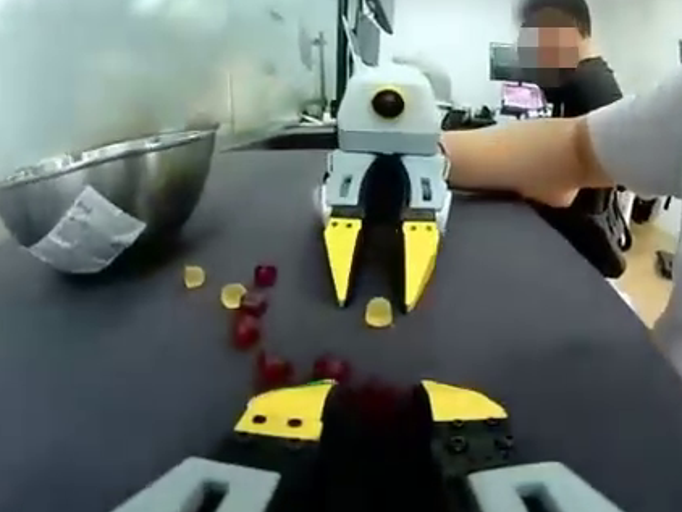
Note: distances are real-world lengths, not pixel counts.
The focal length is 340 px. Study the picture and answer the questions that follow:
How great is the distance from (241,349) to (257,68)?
1.415 m

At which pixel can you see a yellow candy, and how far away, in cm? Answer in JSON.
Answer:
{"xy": [378, 312], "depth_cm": 17.7}

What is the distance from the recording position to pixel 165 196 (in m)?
0.198

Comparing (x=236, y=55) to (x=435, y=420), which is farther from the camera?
(x=236, y=55)

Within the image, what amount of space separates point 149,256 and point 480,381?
0.265 metres

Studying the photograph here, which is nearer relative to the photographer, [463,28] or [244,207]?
[244,207]

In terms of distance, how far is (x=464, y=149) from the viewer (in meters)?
0.345

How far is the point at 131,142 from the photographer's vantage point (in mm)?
301

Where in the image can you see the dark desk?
(36, 401)

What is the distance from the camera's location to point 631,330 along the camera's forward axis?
0.149m

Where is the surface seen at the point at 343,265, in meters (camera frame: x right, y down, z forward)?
(0.001, 0.006, 0.198)

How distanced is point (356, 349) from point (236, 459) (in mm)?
101

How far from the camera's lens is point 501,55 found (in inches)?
98.95

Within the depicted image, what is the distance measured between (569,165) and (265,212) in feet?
1.126

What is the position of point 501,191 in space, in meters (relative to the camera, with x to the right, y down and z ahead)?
(0.214, -0.086, 0.415)

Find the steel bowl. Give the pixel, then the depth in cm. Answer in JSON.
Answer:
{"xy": [109, 183], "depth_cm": 15.7}

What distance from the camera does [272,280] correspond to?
216 mm

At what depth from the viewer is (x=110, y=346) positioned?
6.08 inches

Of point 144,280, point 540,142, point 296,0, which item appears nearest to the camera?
point 144,280

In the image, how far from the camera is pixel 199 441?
0.357 feet
